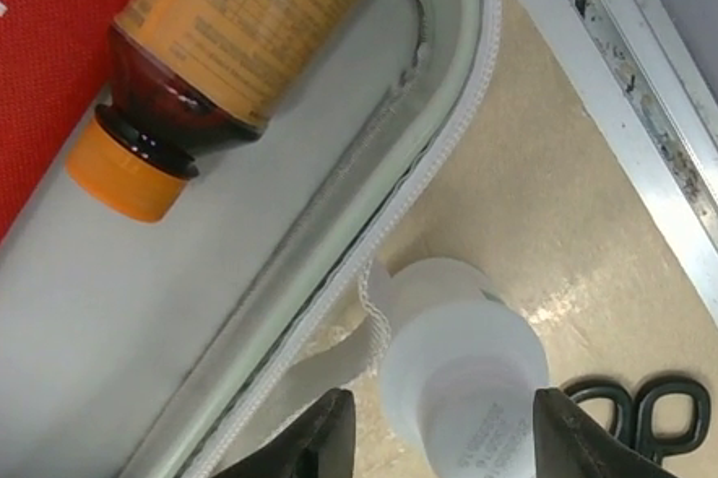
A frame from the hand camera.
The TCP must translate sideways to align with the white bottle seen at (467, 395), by 0.2 inches right.
